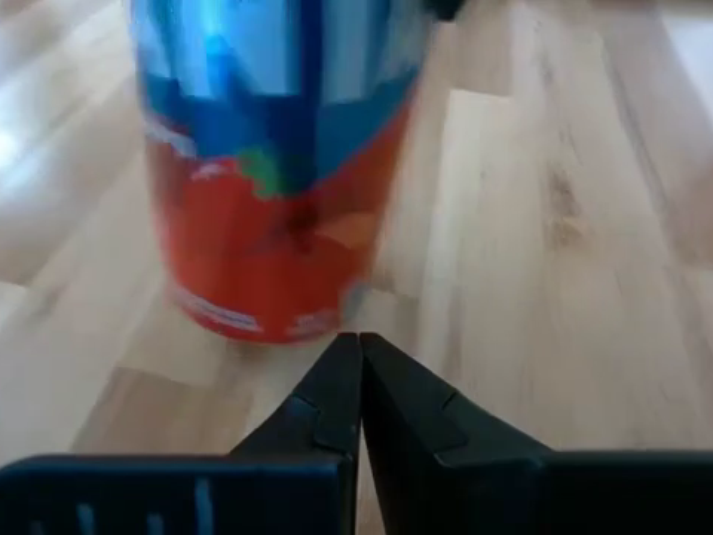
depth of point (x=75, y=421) around 0.124 m
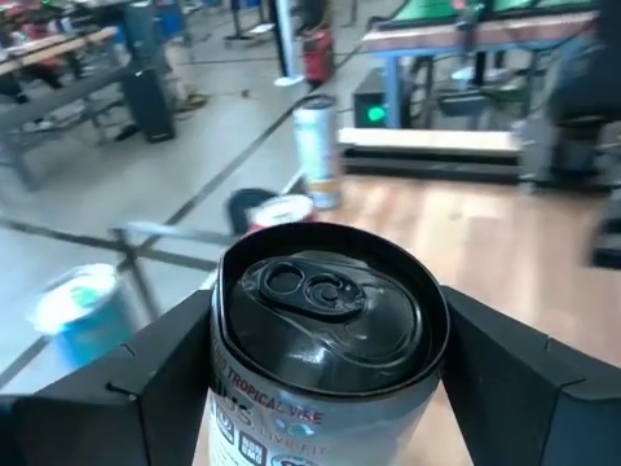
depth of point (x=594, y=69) around 0.490 m
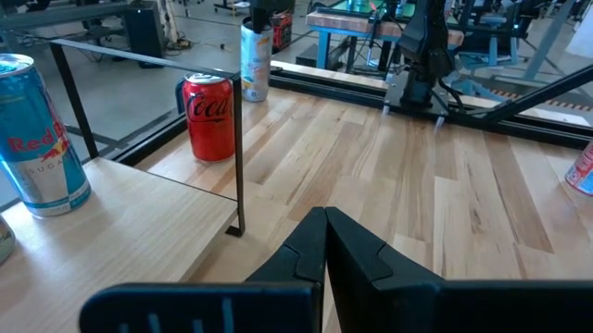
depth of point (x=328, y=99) around 0.665 m
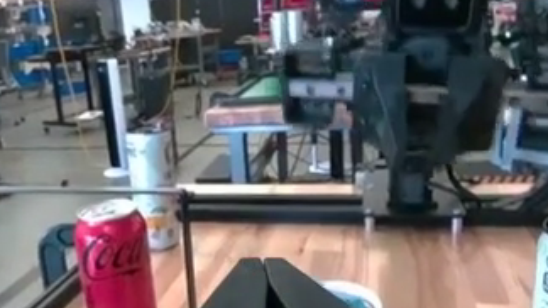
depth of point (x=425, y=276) around 0.595 m
